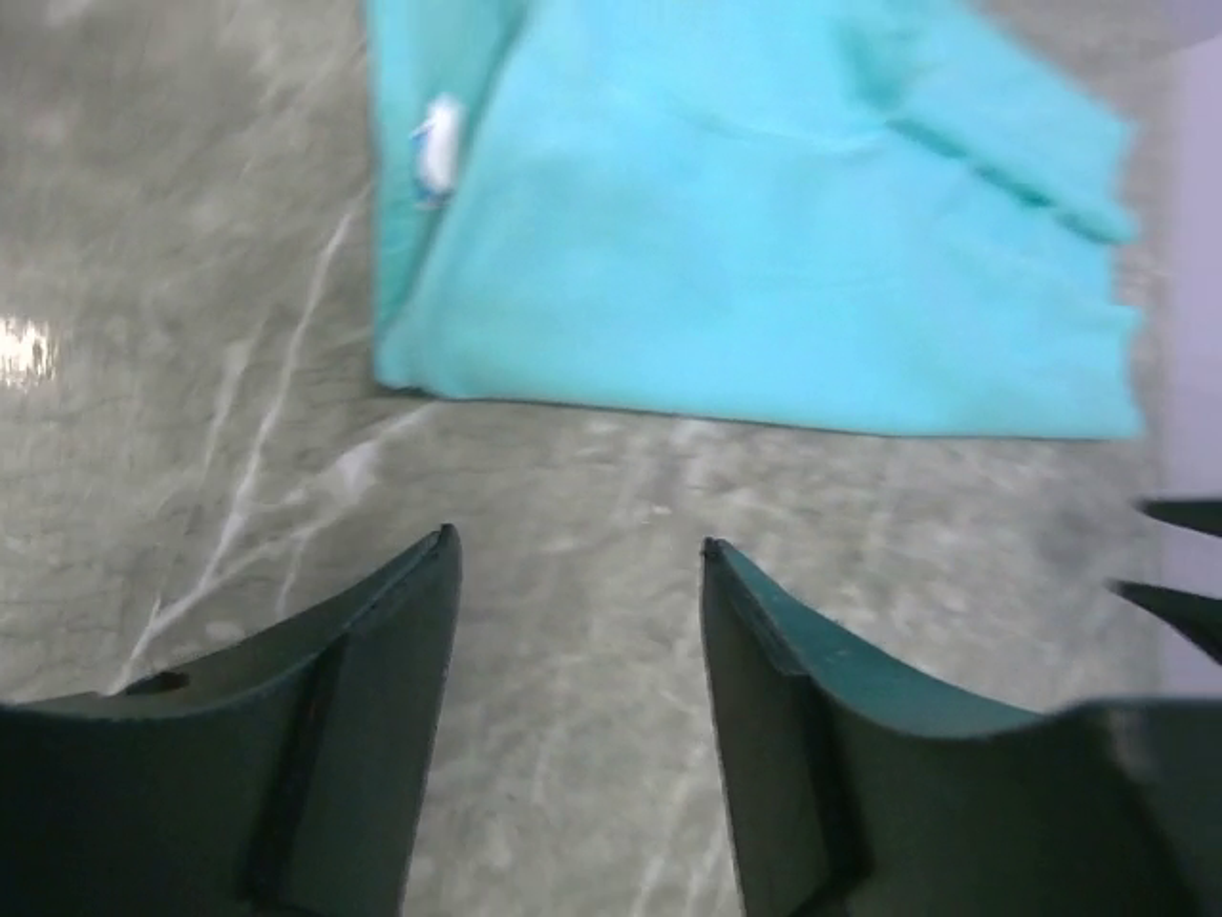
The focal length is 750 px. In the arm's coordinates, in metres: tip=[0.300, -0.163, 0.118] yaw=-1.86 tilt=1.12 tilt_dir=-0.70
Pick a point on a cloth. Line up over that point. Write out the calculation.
Cloth: at (833, 214)
Where the gripper would land: (385, 542)
Error right in the image ~ 0.201 m
Error up in the image ~ 0.152 m
Image right, in the arm's axes = (cos(yaw), sin(yaw)) = (cos(-1.86), sin(-1.86)) = (-0.285, -0.958)
Image up, in the arm's axes = (-sin(yaw), cos(yaw)) = (0.958, -0.285)
Move = error right * image right + error up * image up = 0.201 * (-0.285, -0.958) + 0.152 * (0.958, -0.285) = (0.088, -0.236) m
Goal = tip + move = (0.300, -0.163) + (0.088, -0.236) = (0.388, -0.399) m
Distance to move = sqrt(0.088**2 + (-0.236)**2) = 0.252 m
Lined up already (within 0.02 m)? 0.252 >= 0.02, so no
